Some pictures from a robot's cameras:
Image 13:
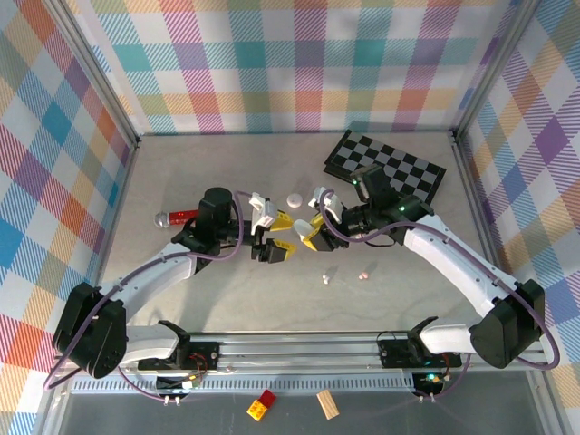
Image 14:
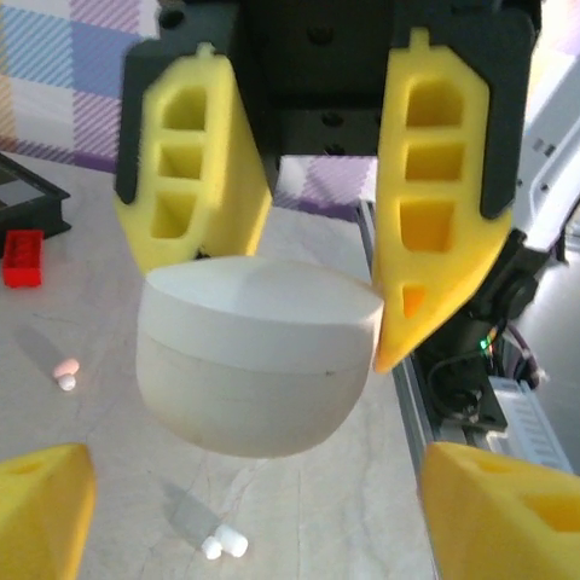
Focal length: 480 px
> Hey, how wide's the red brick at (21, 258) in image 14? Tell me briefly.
The red brick at (21, 258) in image 14: about 0.036 metres.
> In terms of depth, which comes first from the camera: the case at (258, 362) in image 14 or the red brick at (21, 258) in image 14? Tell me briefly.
The case is closest.
